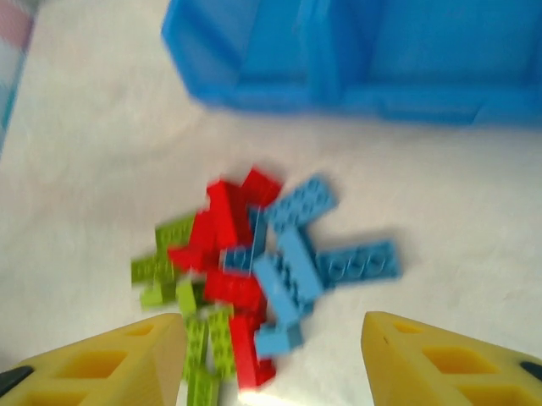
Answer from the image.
If a robot used the lime green studded brick at (218, 326)'s position as its estimate of where the light blue brick at (311, 199) is, which way would that estimate be off in the image, right or left?
=> left
If you scatter-plot the objects' pixel coordinates on matplotlib's default y-up axes without inverting them, which of the red block at (260, 189) or the lime green studded brick at (218, 326) is plotted higher?
=> the lime green studded brick
Suppose a coordinate system puts the lime green studded brick at (218, 326) at a higher x than the light blue brick at (311, 199). Toward which image side, left or right, does x increase?
=> left
If the items were numbered upward starting from the bottom of the picture, which of the lime green studded brick at (218, 326) or the light blue brick at (311, 199) gets the larger number?
=> the light blue brick
